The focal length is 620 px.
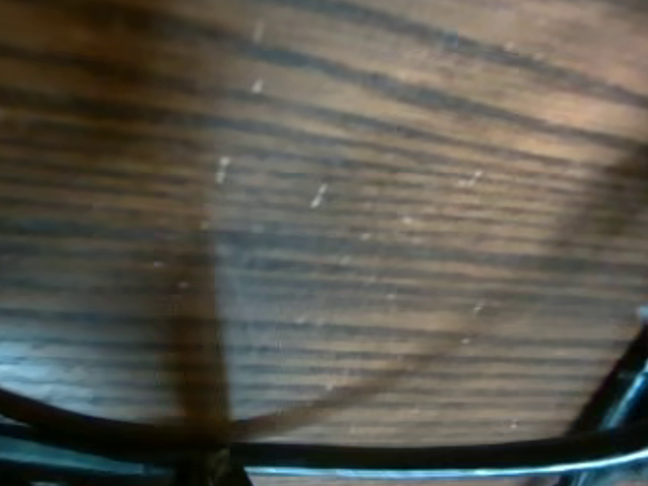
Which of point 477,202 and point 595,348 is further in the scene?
point 595,348

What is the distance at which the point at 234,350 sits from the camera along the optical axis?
0.280ft

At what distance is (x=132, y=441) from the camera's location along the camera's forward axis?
0.292 ft

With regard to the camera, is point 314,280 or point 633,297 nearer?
point 314,280

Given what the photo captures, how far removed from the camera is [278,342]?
0.287 feet

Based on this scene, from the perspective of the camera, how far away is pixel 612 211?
0.311ft

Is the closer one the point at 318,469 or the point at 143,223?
the point at 143,223

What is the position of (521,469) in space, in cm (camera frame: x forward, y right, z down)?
(11.9, 3.6, 4.2)

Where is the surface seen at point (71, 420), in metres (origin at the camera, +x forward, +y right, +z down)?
(0.082, -0.036, 0.025)

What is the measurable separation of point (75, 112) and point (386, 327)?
0.178 feet

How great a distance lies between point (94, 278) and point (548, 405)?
0.087 meters

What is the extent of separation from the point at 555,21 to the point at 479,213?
0.024m

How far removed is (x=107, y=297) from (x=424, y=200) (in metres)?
0.042

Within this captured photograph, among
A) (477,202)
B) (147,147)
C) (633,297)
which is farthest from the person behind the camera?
(633,297)

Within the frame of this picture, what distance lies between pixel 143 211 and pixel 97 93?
0.048 feet

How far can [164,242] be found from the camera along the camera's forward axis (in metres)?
0.072

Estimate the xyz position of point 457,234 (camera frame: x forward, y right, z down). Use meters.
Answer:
(0.087, 0.017, -0.001)

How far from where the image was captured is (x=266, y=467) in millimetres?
99

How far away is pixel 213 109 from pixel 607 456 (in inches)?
3.87

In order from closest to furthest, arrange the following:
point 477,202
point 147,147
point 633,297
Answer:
point 147,147 → point 477,202 → point 633,297

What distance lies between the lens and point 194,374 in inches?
3.37

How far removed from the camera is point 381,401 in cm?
10.3

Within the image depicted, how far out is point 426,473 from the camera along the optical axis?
0.375ft
